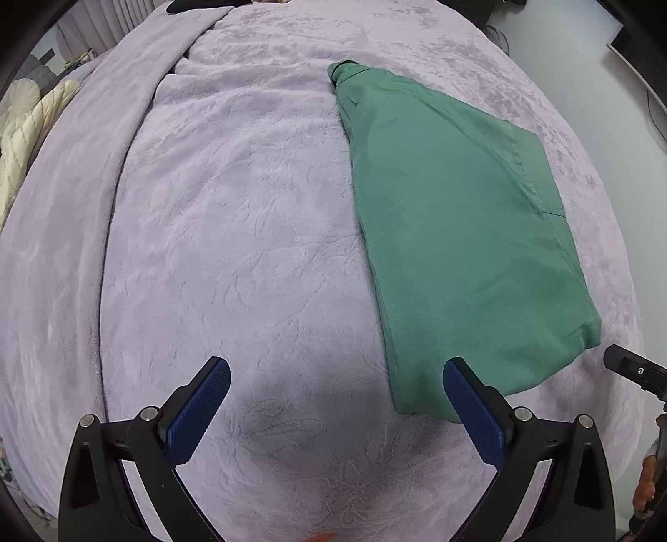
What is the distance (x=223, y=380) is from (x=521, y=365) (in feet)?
0.66

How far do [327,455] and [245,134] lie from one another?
312 mm

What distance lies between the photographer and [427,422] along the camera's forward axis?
17.7cm

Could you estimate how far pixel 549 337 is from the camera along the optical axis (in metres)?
0.16

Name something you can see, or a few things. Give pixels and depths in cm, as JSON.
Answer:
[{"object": "green garment", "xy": [458, 233], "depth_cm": 17.6}]

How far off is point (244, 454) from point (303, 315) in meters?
0.12

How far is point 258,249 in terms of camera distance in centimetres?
20.5

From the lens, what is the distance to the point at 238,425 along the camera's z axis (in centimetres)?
16.8

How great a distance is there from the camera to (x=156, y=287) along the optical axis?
0.19 m

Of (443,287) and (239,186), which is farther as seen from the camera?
(239,186)

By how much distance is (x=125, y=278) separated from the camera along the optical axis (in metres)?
0.18

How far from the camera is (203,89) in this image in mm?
249

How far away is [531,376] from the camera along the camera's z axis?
0.15m

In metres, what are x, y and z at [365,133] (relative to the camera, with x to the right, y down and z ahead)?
(0.026, -0.128, 0.190)

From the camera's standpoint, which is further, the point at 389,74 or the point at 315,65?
the point at 315,65

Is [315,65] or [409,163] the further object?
[315,65]

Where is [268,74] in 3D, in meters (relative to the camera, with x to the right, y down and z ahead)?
(-0.088, -0.277, 0.248)

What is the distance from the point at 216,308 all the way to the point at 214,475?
0.476ft
